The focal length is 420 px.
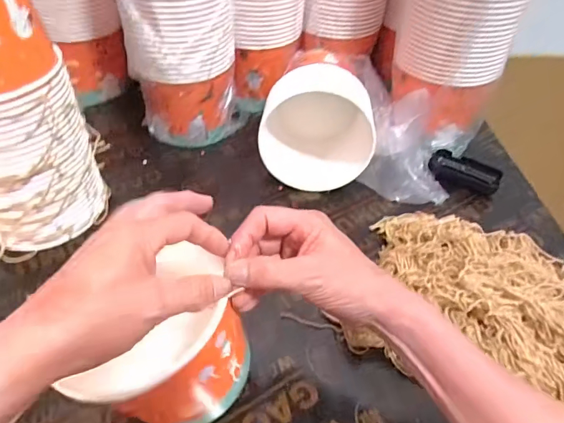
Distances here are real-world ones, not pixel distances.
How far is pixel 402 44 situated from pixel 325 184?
10.09 inches

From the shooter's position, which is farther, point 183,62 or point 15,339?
point 183,62

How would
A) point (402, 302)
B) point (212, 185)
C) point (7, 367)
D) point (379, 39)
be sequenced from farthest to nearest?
point (379, 39), point (212, 185), point (402, 302), point (7, 367)

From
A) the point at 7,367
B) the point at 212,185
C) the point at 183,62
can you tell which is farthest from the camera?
the point at 212,185

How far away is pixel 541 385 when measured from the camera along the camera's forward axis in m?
0.44

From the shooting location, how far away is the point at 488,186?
2.157 feet

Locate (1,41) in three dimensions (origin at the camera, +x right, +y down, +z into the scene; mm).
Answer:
(-271, -164, 400)

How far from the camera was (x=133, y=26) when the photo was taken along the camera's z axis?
23.03 inches

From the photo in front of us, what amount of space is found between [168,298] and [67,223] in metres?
0.35

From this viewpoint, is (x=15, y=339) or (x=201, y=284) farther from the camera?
(x=201, y=284)

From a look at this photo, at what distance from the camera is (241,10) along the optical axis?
0.66 metres

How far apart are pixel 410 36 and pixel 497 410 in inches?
21.07

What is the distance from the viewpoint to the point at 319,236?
34.6 centimetres

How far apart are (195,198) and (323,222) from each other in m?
0.11

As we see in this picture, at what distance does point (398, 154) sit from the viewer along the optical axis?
2.040ft

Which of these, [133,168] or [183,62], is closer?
[183,62]

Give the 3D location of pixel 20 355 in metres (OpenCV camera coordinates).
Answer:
(-0.134, 0.074, 0.213)

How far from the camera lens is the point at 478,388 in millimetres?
323

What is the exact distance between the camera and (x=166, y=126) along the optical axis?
2.308 feet

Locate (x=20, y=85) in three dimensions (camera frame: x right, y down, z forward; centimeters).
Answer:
(-26.8, -12.9, 42.3)

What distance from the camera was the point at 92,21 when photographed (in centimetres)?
71.0

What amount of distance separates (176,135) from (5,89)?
1.019 feet

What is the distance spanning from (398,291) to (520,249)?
26.9 cm
